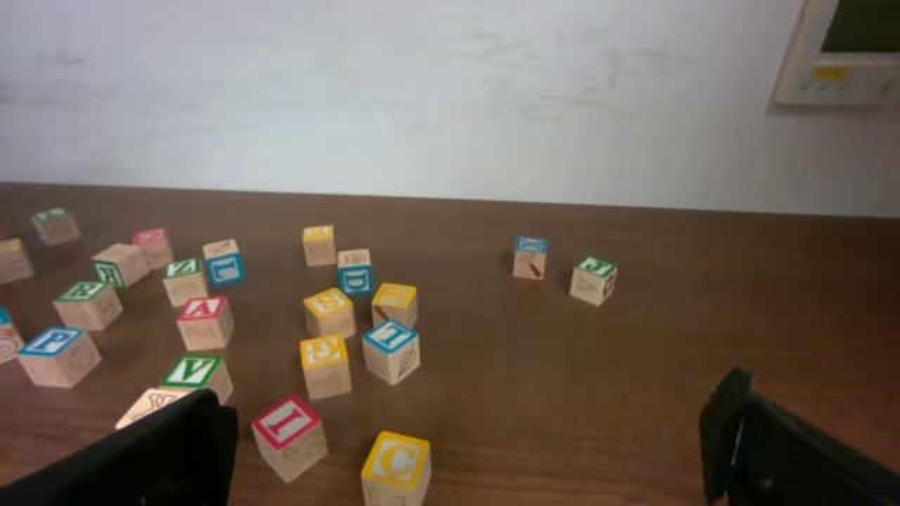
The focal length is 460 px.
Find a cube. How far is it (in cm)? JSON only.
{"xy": [61, 356], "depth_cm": 31.5}
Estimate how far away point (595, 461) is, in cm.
27.7
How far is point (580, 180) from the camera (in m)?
0.599
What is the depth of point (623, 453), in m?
0.282
